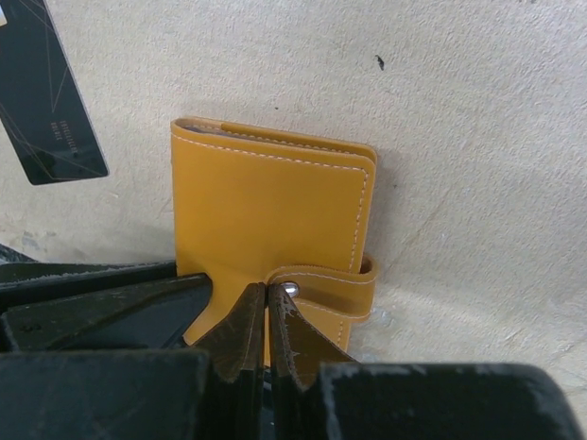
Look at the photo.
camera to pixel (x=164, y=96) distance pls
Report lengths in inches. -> 6.1 in.
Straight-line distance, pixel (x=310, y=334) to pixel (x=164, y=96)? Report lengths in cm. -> 11.0 cm.
